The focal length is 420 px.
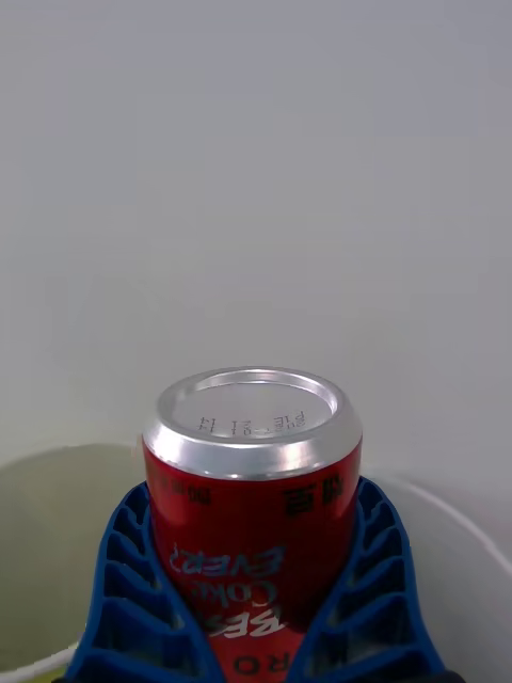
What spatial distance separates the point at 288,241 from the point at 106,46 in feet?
0.601

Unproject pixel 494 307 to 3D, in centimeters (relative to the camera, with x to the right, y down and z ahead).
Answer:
(14.7, -2.1, 25.6)

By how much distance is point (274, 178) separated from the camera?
0.876 feet

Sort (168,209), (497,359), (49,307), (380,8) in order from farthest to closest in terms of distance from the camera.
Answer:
(49,307) → (168,209) → (497,359) → (380,8)

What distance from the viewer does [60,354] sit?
0.345 meters

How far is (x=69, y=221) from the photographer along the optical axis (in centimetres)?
31.6

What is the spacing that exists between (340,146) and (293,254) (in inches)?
2.78

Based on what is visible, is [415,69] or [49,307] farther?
[49,307]

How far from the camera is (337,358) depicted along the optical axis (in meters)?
0.292

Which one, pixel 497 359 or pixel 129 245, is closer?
pixel 497 359

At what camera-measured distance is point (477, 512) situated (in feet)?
0.957

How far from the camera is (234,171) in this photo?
0.272 meters

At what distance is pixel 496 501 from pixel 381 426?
92 millimetres

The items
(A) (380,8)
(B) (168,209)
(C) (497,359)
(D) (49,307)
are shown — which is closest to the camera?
(A) (380,8)

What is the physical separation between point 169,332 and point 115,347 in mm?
49

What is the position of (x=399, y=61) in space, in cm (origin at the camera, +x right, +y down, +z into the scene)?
(8.3, -16.1, 23.6)

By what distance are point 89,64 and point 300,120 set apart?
0.157 meters

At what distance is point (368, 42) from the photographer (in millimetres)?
238

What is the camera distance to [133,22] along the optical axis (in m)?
0.273

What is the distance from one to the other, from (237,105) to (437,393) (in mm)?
228

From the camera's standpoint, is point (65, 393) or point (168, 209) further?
point (65, 393)

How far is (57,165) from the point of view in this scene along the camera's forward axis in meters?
0.308

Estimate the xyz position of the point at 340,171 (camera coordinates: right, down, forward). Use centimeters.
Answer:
(5.3, -10.5, 25.6)
